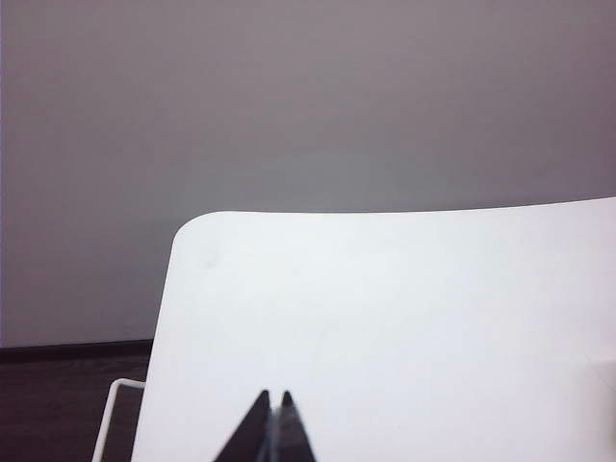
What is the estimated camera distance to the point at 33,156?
2.595 feet

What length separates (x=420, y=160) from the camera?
86.3cm

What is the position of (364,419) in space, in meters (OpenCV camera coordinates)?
(0.033, 0.128, 0.299)

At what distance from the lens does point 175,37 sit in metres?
0.685

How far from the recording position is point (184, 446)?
0.282 meters

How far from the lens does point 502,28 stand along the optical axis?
2.362ft

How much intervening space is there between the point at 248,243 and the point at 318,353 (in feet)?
0.496

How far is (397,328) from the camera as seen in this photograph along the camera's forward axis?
0.361m

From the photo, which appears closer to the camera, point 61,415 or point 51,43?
point 51,43

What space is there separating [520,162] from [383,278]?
0.618m

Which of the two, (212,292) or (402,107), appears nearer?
(212,292)

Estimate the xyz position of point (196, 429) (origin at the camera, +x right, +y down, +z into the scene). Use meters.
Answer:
(-0.079, 0.131, 0.291)

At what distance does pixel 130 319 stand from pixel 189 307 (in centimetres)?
82.3

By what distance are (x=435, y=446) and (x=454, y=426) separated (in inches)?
0.81

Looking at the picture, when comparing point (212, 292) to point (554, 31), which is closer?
point (212, 292)

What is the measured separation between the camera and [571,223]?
0.480 m

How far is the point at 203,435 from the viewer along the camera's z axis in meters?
0.288
